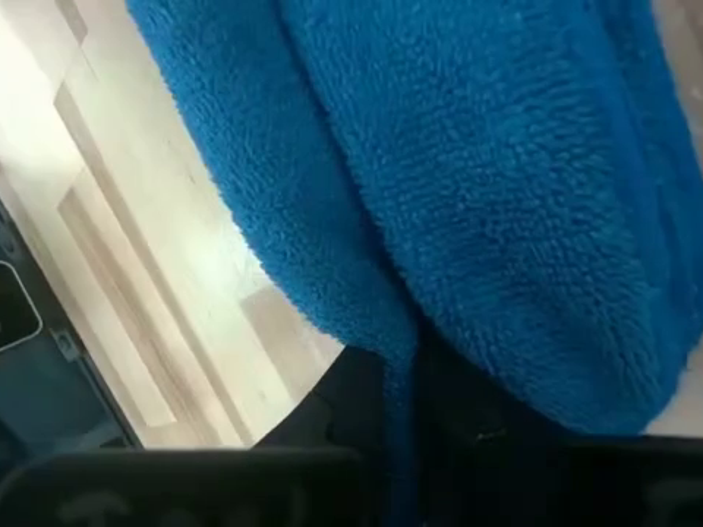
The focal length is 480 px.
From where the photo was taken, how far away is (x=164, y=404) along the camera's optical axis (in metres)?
0.21

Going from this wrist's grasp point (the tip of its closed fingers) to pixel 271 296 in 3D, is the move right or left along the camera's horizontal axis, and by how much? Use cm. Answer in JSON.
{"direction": "left", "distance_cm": 3.2}

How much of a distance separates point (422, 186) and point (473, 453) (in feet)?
0.14

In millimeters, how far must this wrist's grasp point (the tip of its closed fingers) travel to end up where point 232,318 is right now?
71

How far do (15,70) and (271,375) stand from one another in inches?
6.19

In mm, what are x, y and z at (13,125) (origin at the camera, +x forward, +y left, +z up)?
(201, 146, 60)

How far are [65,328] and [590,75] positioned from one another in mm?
266

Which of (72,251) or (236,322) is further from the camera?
(72,251)

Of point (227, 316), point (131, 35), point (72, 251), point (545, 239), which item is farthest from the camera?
point (72, 251)

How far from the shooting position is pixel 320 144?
87mm

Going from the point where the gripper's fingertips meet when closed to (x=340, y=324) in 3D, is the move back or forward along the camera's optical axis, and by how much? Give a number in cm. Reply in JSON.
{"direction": "back", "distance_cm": 2.0}

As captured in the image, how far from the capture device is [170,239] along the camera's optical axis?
0.542 feet

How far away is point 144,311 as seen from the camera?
194 millimetres

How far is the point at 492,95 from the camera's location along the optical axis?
72 millimetres

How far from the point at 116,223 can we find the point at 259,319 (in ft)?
0.25

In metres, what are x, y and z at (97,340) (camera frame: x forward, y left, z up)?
(0.232, 0.126, -0.038)

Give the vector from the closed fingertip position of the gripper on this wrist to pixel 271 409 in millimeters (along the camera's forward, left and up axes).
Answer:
(58, 36, -32)

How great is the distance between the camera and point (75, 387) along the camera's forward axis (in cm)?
25.1

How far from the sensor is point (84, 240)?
0.20 m

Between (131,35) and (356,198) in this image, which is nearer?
(356,198)

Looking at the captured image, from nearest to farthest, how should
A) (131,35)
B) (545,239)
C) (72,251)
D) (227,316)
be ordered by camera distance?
(545,239) → (131,35) → (227,316) → (72,251)

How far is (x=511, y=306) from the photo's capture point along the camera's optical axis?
8.2 cm

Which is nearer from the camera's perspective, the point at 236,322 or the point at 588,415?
the point at 588,415

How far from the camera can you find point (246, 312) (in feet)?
0.51

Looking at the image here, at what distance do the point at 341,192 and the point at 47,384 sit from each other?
0.24 meters

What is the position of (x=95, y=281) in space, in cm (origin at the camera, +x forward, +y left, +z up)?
(21.0, 11.5, -0.8)

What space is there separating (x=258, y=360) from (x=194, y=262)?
40 mm
